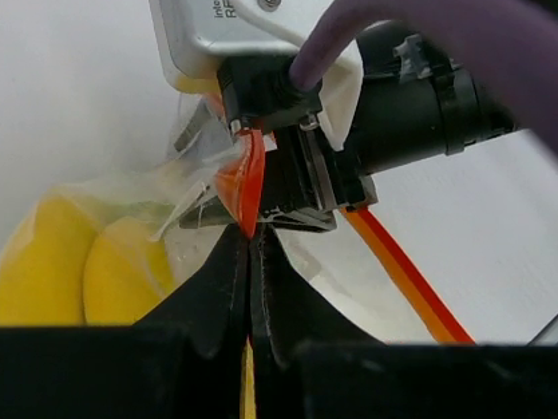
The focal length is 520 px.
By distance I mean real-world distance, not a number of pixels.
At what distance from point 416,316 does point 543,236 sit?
13.9cm

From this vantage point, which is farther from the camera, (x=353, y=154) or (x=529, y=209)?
(x=529, y=209)

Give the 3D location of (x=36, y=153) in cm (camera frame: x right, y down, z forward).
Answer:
(-15.4, -3.6, 32.1)

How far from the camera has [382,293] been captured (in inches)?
14.85

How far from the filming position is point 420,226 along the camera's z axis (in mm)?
400

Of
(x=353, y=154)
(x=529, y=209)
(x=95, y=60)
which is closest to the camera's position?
(x=353, y=154)

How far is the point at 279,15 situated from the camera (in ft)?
0.395

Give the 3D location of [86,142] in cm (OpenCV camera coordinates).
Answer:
(-12.6, -4.4, 33.3)

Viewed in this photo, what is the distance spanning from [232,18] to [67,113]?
0.250 m

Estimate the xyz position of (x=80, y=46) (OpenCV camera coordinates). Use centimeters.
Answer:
(-13.7, -11.2, 34.5)

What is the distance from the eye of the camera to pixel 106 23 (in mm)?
354

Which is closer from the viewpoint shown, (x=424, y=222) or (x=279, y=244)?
(x=279, y=244)

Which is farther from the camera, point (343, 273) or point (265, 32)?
point (343, 273)

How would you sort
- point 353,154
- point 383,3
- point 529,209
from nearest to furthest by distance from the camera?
point 383,3
point 353,154
point 529,209

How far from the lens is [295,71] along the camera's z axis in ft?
0.394

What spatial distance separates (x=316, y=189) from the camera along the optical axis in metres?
0.174

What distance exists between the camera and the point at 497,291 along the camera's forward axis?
40.8 cm

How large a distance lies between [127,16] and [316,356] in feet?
1.231

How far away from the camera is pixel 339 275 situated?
370 millimetres

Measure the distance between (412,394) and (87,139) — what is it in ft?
1.094

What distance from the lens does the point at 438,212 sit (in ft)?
1.336

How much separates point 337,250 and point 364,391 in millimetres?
343

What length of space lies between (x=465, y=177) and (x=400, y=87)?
25.7cm
